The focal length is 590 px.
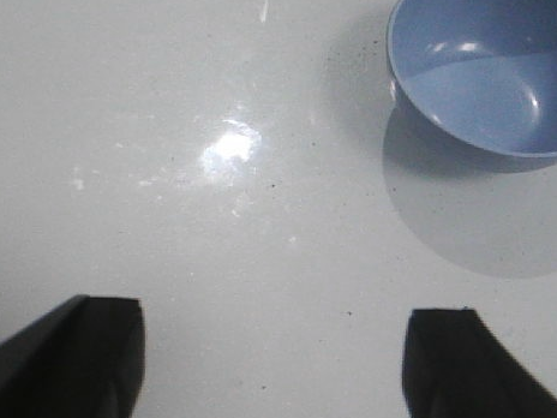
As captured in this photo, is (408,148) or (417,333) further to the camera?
(408,148)

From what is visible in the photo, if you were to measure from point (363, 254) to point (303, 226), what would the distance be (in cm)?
3.7

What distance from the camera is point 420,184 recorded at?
13.75 inches

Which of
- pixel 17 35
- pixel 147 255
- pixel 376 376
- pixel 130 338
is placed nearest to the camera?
pixel 130 338

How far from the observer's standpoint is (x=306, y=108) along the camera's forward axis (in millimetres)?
369

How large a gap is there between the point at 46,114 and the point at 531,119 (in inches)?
11.79

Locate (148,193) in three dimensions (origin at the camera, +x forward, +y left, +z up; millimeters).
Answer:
(341, 75, 9)

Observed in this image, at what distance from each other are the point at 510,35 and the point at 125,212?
0.264 meters

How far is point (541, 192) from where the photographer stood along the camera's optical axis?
34.9 centimetres

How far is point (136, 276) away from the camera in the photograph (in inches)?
12.60

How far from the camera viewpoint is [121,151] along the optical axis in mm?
352

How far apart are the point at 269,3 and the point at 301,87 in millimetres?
73

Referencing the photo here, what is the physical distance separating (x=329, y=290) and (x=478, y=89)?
0.167 meters

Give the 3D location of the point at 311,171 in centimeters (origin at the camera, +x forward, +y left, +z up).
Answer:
(35.0, -2.0, 2.3)

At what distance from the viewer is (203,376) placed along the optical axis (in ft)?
0.982

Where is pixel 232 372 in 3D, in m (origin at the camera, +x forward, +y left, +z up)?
(0.300, 0.023, -0.083)

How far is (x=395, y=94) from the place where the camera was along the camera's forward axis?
0.325 meters

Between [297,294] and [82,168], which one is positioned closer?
[297,294]

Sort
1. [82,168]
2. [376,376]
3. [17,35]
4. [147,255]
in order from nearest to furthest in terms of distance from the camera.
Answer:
[376,376] < [147,255] < [82,168] < [17,35]

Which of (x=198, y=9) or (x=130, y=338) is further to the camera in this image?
(x=198, y=9)

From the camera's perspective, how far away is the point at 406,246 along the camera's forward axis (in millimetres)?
332

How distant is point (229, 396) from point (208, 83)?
19.2 centimetres

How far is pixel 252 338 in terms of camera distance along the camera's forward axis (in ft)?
1.010
